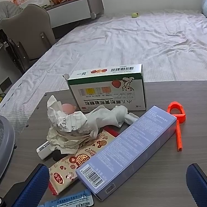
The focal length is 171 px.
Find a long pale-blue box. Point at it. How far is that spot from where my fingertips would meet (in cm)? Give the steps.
Where the fingertips would meet: pixel (119, 169), depth ≈ 12.9 cm
Long pale-blue box: pixel (128, 152), depth ≈ 21.0 cm
Ahead = object depth - fingertip depth = 21.0 - 12.9 = 8.1 cm
Right of the fingertips ≈ 1.2 cm
Down from the fingertips ≈ 0.1 cm
Straight-line distance = √(ahead² + right² + down²) = √(8.1² + 1.2² + 0.1²) = 8.2 cm
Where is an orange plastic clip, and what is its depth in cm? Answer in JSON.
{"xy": [180, 119], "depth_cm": 26.3}
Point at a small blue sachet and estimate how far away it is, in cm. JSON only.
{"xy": [67, 206], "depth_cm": 19.9}
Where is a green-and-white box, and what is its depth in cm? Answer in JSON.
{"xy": [108, 89], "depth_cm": 27.8}
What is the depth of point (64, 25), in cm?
133.9
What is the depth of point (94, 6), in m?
1.217
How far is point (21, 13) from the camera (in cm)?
89.7
